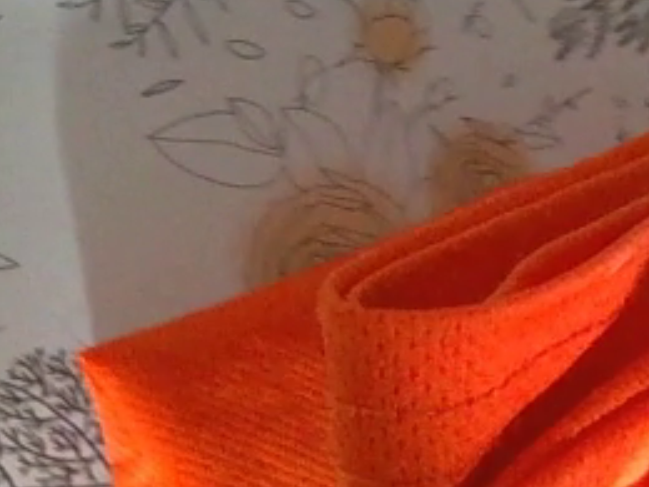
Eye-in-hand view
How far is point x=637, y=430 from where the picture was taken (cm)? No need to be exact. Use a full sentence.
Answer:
In camera coordinates, point x=637, y=430 has a depth of 9 centimetres.
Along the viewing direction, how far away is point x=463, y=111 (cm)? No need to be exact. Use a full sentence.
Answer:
Point x=463, y=111 appears at a camera distance of 21 centimetres.
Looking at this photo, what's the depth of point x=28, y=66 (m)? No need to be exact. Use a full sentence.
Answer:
Point x=28, y=66 lies at roughly 0.17 metres from the camera.
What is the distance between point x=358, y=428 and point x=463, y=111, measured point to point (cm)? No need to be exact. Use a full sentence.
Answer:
The segment joining point x=358, y=428 and point x=463, y=111 has a length of 13 centimetres.
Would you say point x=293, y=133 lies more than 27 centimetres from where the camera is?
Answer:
No
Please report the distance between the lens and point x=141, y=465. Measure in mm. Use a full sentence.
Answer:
The estimated depth of point x=141, y=465 from the camera is 157 millimetres.
